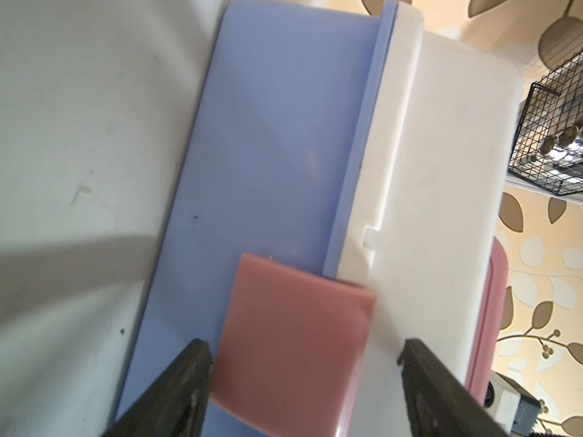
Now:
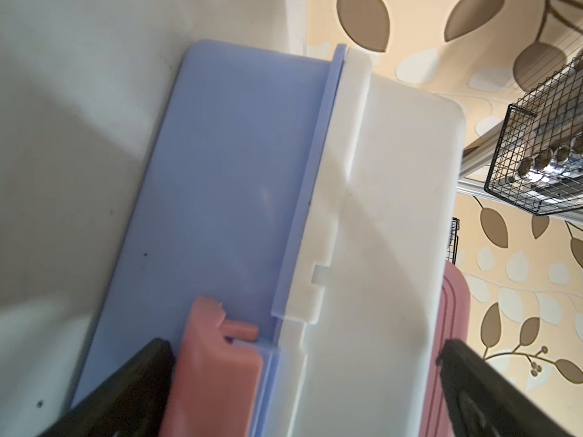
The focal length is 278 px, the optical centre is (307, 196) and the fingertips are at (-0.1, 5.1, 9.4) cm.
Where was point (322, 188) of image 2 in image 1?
[373, 152]
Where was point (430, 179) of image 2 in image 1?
[484, 141]
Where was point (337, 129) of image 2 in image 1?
[388, 89]
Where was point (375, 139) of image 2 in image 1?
[423, 98]
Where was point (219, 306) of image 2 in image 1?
[270, 258]
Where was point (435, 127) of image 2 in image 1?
[490, 85]
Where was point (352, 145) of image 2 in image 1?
[403, 105]
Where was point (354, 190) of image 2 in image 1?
[405, 154]
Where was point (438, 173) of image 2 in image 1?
[493, 136]
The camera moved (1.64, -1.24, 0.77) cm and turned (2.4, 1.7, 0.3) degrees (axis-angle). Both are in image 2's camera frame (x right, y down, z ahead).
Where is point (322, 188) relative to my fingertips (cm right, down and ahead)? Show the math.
In image 1: (373, 152)
Lens distortion: small
Without the rotation = (373, 152) rotated by (-2.4, -1.7, -0.3) degrees = (364, 164)
Parallax in x = 364 - 322 = 42 px
Pixels from centre = 364 - 307 = 57 px
Depth = (focal length * move right - pixels from centre * move ahead) / parallax = (278 * 1.64 - 57 * 0.77) / 42 = (455.92 - 43.89) / 42 = 412.03 / 42 = 9.8 cm
Right of the camera = (x - centre x) * depth / focal length = (322 - 307) * 9.8 / 278 = 0.5 cm
Down from the camera = (y - centre y) * depth / focal length = (188 - 196) * 9.8 / 278 = -0.3 cm
From the fingertips = (right, down, depth) - fingertips = (0.5, -0.3, 9.8) - (-0.1, 5.1, 9.4) = (0.6, -5.4, 0.4) cm
Would closing now pinch that exact spot? no
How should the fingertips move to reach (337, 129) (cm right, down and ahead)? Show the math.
In image 1: (388, 89)
Lens distortion: small
Without the rotation = (388, 89) rotated by (-2.4, -1.7, -0.3) degrees = (377, 103)
Parallax in x = 377 - 337 = 40 px
Pixels from centre = 377 - 307 = 70 px
Depth = (focal length * move right - pixels from centre * move ahead) / parallax = (278 * 1.64 - 70 * 0.77) / 40 = (455.92 - 53.9) / 40 = 402.02 / 40 = 10.1 cm
Right of the camera = (x - centre x) * depth / focal length = (337 - 307) * 10.1 / 278 = 1.1 cm
Down from the camera = (y - centre y) * depth / focal length = (129 - 196) * 10.1 / 278 = -2.4 cm
From the fingertips = (right, down, depth) - fingertips = (1.1, -2.4, 10.1) - (-0.1, 5.1, 9.4) = (1.2, -7.5, 0.7) cm
Would closing now pinch that exact spot? no
